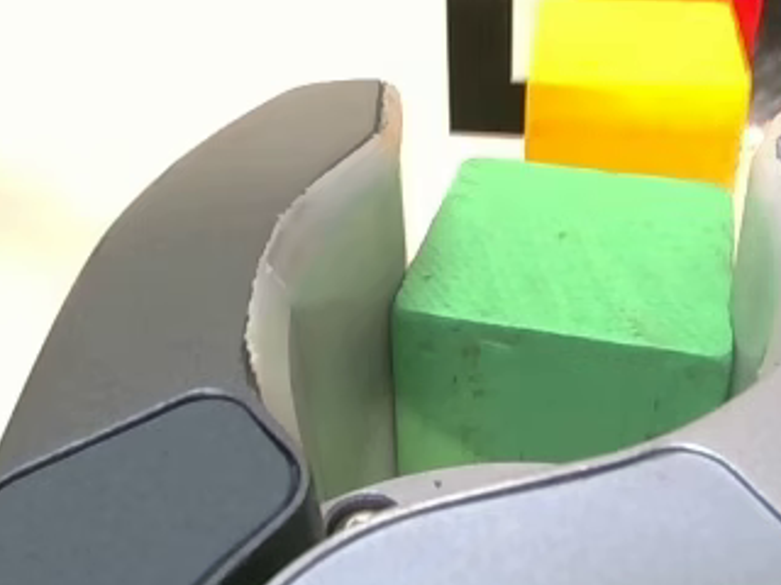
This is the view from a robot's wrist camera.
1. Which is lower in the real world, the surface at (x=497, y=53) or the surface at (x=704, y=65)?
The surface at (x=497, y=53).
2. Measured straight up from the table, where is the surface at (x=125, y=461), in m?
Around 0.201 metres.
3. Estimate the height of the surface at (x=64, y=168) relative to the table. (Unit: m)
Around 0.000 metres.
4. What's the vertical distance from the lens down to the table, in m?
Around 0.245 metres.
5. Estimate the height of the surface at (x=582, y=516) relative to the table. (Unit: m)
Around 0.205 metres.
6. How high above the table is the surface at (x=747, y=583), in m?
Around 0.209 metres.
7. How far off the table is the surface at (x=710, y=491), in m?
Around 0.203 metres.
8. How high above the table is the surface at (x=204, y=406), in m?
Around 0.196 metres.
